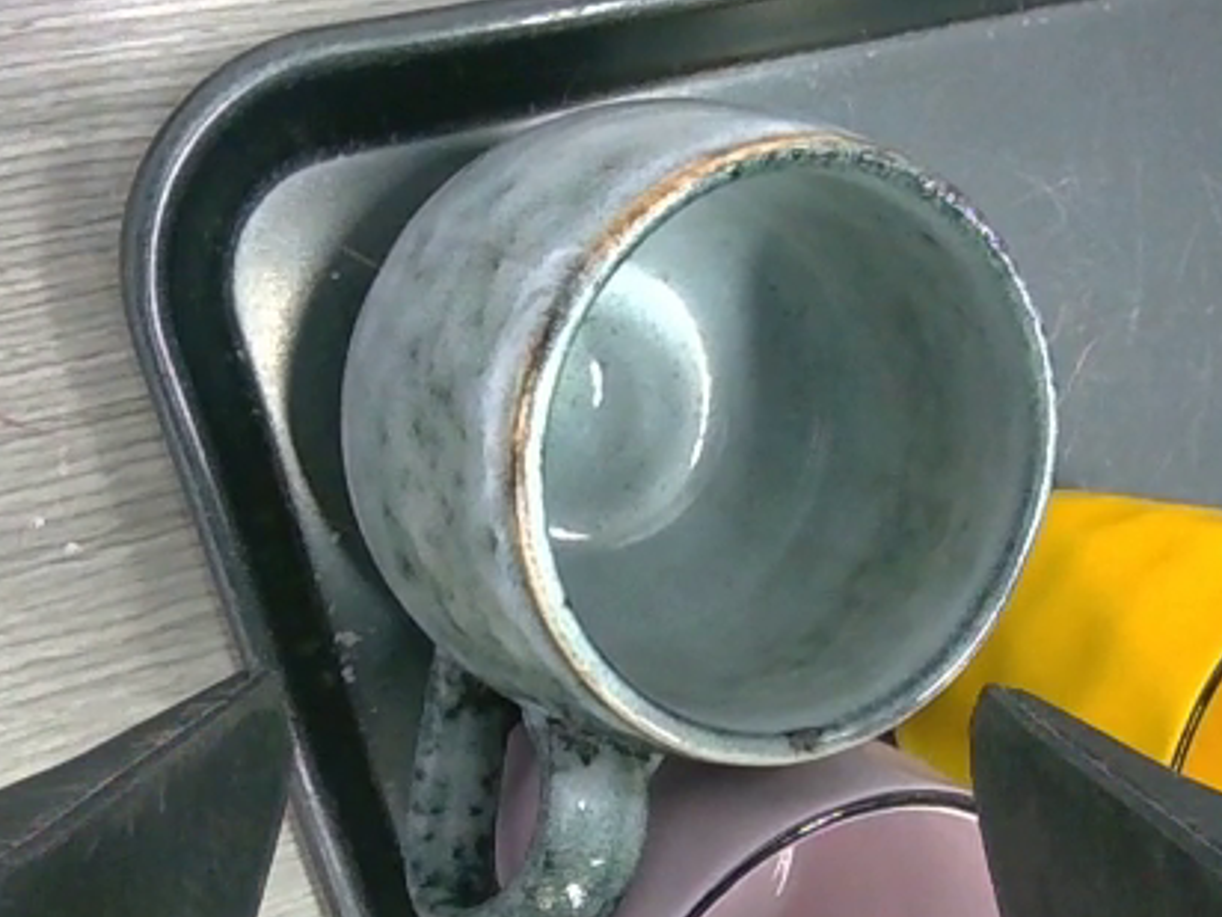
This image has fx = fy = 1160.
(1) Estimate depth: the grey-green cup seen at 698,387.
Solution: 21.9 centimeters
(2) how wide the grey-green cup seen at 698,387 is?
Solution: 9.5 centimeters
